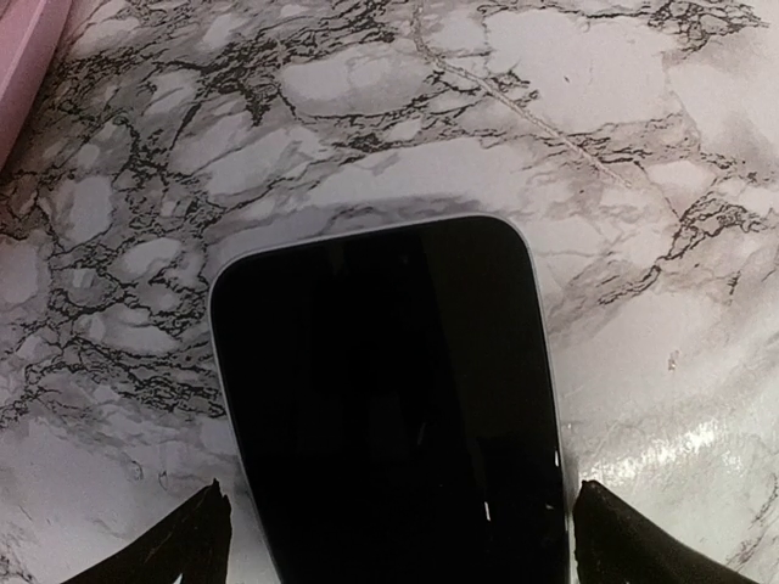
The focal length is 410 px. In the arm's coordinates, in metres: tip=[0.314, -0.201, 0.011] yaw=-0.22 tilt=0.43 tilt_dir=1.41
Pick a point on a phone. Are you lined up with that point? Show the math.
Phone: at (385, 376)
Where the gripper would land: (401, 509)
Gap right in the image: about -0.003 m
Gap up in the image: about 0.035 m
Image right, in the arm's axes = (cos(yaw), sin(yaw)) = (cos(-0.22), sin(-0.22)) = (0.976, -0.218)
Image up, in the arm's axes = (-sin(yaw), cos(yaw)) = (0.218, 0.976)
Move = gap right * image right + gap up * image up = -0.003 * (0.976, -0.218) + 0.035 * (0.218, 0.976) = (0.005, 0.035) m
New position = tip + move = (0.314, -0.201) + (0.005, 0.035) = (0.319, -0.166) m
Length of the move = sqrt(0.005^2 + 0.035^2) = 0.035 m
Lined up (within 0.02 m)? 0.035 >= 0.02, so no
